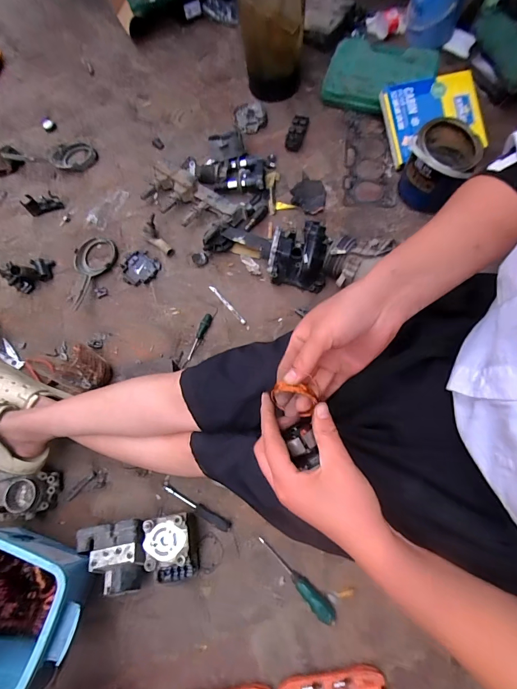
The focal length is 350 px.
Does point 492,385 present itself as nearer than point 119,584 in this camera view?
Yes

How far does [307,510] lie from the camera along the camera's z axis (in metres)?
0.28

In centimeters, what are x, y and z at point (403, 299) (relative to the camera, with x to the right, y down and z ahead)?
(12.7, -3.9, 31.0)

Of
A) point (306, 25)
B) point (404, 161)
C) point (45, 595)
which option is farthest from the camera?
point (306, 25)

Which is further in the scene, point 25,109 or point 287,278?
point 25,109

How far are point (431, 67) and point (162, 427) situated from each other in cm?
132.6

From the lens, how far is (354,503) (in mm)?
281

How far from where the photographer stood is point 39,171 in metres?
0.99

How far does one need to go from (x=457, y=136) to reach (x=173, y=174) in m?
0.72

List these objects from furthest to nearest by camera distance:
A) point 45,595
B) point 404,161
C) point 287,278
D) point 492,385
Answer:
point 404,161
point 287,278
point 45,595
point 492,385

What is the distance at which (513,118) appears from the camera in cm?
98.6

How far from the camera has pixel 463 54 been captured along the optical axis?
1168 millimetres

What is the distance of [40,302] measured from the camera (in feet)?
2.94

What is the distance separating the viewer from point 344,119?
41.30 inches

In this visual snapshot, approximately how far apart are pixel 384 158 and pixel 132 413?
949mm

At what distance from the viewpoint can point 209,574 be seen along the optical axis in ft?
2.28

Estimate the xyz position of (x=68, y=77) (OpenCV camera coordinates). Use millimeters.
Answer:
(-595, -838, 1104)

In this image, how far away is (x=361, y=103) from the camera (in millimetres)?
1038

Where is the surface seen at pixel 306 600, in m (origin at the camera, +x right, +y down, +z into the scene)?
(0.089, 0.480, 0.661)

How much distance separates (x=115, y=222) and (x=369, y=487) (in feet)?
3.06

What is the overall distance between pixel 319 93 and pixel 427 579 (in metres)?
1.19

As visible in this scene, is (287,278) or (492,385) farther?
(287,278)

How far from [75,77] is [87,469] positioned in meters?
1.16
